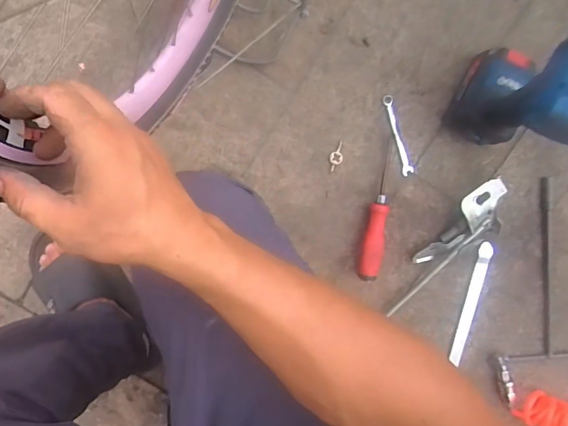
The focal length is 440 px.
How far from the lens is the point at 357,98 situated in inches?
23.84

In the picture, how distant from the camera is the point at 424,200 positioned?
24.43 inches

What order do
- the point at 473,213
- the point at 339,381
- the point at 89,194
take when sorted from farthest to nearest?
the point at 473,213 > the point at 339,381 > the point at 89,194

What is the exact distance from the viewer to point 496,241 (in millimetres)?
609

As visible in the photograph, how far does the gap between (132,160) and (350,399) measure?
19.4 centimetres

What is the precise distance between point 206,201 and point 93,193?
0.607 ft

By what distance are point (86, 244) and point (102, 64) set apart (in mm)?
451

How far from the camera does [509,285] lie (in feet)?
2.099

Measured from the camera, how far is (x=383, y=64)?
59.5 centimetres

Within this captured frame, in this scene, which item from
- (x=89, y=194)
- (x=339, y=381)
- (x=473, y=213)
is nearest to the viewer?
(x=89, y=194)

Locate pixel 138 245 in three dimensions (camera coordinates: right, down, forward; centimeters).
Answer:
(-8.3, 1.9, 25.1)

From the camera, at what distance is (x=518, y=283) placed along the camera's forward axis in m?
0.636

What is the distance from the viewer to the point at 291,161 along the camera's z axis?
621mm

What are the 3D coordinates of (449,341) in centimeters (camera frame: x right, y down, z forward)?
(24.2, 18.8, 64.1)

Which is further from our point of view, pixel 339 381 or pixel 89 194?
pixel 339 381

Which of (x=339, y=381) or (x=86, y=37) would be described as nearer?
(x=339, y=381)

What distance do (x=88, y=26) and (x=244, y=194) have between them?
363 millimetres

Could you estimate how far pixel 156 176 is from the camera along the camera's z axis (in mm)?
260

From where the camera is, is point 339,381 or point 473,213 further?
point 473,213

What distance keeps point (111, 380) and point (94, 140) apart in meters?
0.406

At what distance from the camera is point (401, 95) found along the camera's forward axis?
1.988 ft

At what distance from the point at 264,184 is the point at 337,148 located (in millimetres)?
116

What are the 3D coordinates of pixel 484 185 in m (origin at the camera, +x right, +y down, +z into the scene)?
(0.268, -0.037, 0.584)
